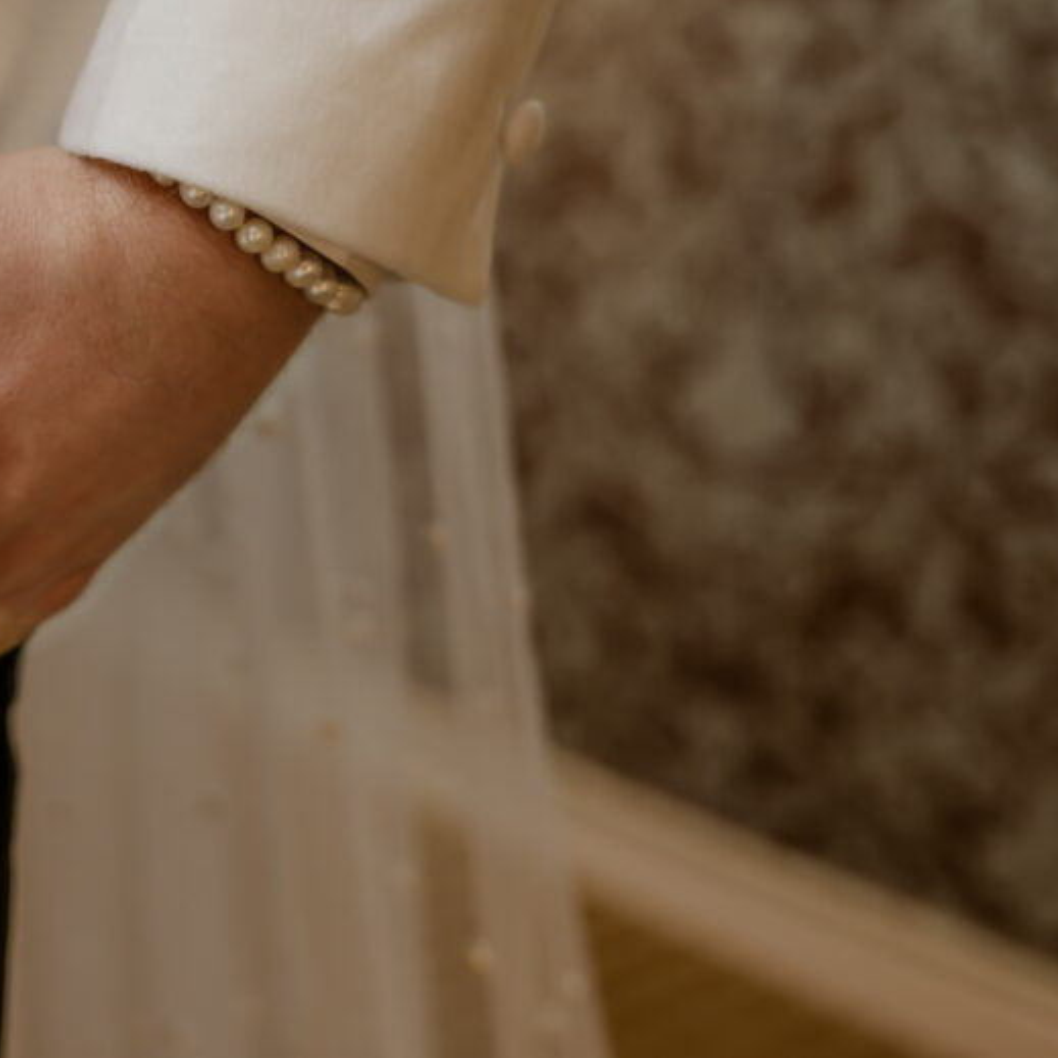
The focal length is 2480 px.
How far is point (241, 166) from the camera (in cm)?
57.2
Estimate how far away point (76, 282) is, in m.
0.571
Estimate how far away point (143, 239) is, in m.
0.580
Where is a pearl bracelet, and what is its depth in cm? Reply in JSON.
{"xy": [274, 249], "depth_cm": 58.7}
